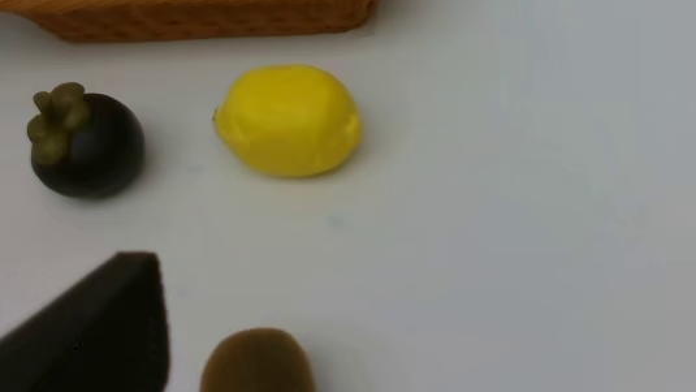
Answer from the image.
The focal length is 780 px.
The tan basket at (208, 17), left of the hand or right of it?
left
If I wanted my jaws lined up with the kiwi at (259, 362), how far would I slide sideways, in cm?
left by 7.1 cm
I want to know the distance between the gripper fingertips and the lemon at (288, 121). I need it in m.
0.324 m
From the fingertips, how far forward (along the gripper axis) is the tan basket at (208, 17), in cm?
40.3 cm
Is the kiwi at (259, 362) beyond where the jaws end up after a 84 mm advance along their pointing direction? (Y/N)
Y
